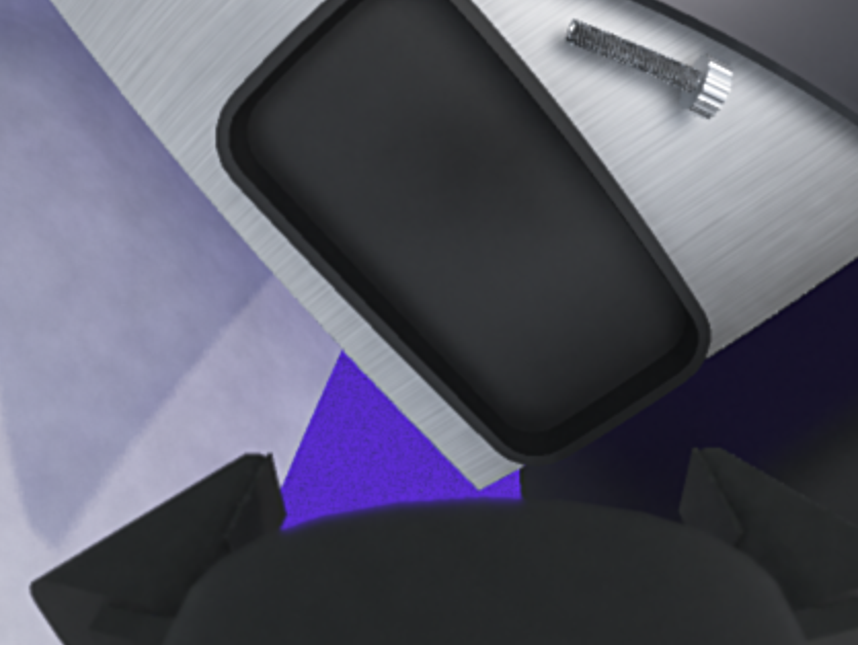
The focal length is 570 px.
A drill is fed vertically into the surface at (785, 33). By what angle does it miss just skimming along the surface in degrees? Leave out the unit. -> 90
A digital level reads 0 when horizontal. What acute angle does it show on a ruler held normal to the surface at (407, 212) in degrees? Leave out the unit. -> 90
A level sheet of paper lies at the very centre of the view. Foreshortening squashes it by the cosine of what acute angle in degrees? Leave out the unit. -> 26
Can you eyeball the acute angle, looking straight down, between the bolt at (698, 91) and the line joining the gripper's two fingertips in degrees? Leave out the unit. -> 19
